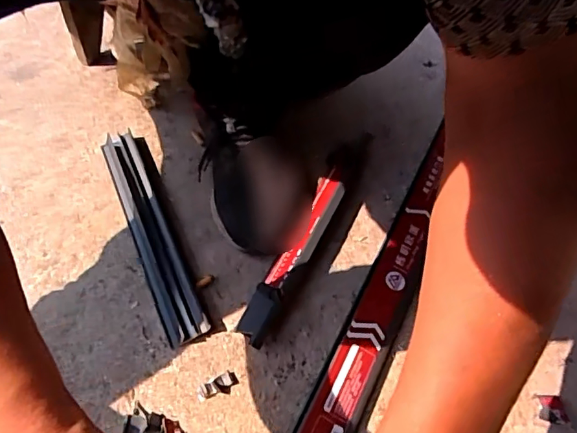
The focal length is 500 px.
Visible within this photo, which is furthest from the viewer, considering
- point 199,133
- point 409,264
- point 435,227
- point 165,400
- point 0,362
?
point 199,133

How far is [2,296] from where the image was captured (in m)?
0.30

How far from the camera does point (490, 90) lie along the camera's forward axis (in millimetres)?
291

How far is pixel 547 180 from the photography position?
27.8 centimetres

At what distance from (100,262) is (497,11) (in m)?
0.51

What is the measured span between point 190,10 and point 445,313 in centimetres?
44.9

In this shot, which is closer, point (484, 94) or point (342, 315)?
point (484, 94)

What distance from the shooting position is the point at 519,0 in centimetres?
22.8

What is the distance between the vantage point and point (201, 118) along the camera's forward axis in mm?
627

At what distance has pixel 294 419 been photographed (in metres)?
0.49

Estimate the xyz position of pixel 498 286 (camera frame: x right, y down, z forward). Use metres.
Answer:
(0.113, 0.037, 0.270)

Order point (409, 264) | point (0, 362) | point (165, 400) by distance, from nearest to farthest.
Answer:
point (0, 362), point (165, 400), point (409, 264)

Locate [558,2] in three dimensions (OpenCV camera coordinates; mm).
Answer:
(120, -95, 225)

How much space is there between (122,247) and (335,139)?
30.9cm

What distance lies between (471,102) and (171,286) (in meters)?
0.38

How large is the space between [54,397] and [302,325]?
12.02 inches

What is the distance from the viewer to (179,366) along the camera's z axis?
52.2 centimetres

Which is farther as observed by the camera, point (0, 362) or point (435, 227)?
point (435, 227)

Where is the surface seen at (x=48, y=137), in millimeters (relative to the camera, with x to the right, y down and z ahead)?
(-344, -113, 713)

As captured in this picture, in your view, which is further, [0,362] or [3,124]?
[3,124]

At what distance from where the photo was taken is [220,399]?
1.646 feet

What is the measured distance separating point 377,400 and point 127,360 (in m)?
0.26

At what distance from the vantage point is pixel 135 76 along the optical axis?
73.2 cm
